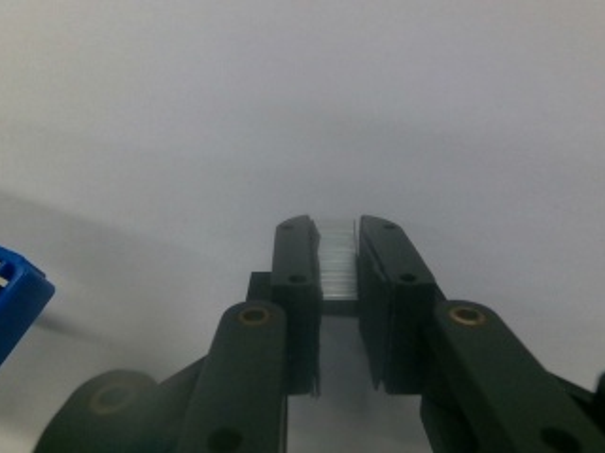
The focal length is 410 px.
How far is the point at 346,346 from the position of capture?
9.1 cm

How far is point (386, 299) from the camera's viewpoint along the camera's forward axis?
0.075 meters

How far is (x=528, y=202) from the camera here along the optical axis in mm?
123

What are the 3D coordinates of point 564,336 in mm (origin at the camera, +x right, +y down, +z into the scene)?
(65, 28, 102)

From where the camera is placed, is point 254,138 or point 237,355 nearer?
point 237,355

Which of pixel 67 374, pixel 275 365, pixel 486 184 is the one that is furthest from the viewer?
pixel 486 184

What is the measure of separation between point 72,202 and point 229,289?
5.9 centimetres

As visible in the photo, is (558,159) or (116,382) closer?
(116,382)

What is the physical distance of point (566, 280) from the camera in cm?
11.0

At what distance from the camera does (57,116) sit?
0.476 feet

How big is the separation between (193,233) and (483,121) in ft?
0.337

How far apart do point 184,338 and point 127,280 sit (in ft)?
0.080

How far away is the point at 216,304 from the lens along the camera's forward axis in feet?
0.355

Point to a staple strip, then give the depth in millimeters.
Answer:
(335, 259), 94 millimeters

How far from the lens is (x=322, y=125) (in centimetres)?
14.0

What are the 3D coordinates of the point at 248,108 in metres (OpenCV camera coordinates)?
(-0.019, -0.042, 0.145)

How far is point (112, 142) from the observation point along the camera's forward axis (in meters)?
0.138
